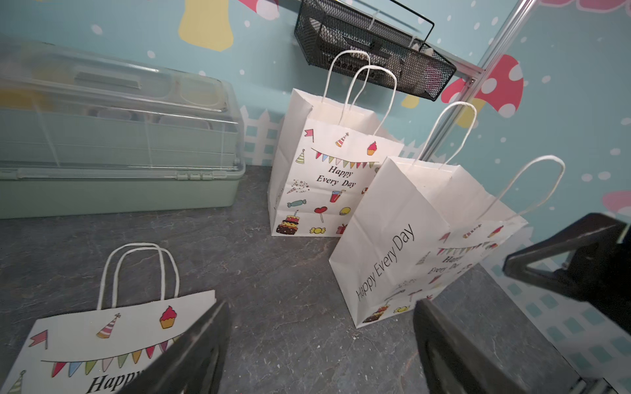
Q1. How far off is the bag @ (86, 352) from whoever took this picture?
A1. ~10.7in

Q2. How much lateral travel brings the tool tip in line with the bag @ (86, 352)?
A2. left by 11.3in

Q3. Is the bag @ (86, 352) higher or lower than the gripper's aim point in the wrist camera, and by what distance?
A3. down by 7.9in

